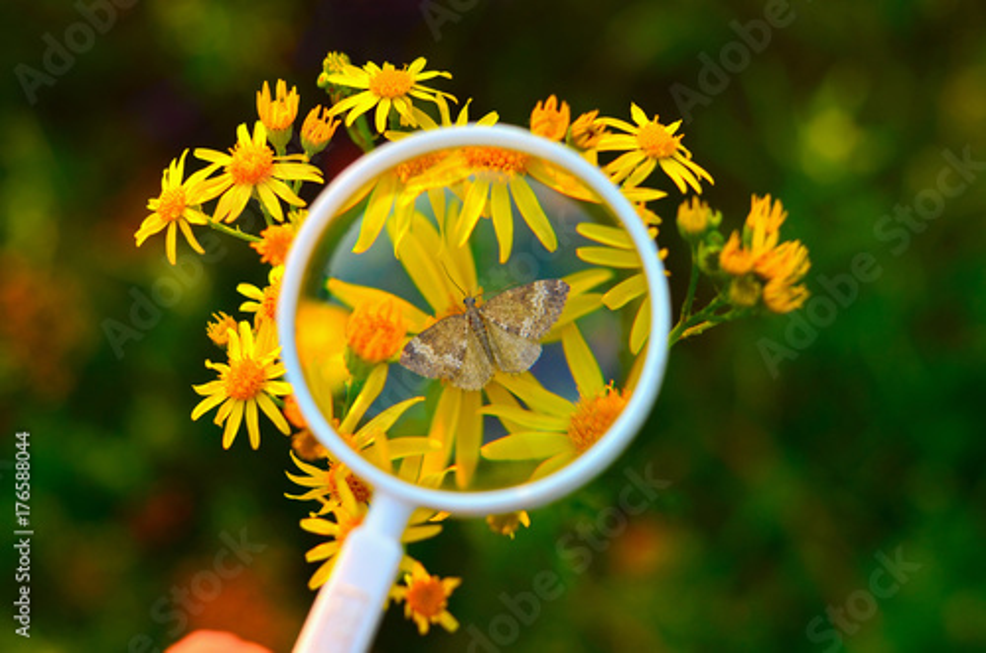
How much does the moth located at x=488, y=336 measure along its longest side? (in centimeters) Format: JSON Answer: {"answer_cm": 2.3}
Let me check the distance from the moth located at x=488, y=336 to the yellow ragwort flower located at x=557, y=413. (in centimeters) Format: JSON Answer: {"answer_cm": 1.4}
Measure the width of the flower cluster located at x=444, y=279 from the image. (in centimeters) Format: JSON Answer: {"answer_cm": 8.1}
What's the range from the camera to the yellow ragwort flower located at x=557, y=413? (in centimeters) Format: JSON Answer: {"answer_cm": 17.4}
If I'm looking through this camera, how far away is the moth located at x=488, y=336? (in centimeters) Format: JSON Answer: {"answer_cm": 17.4}
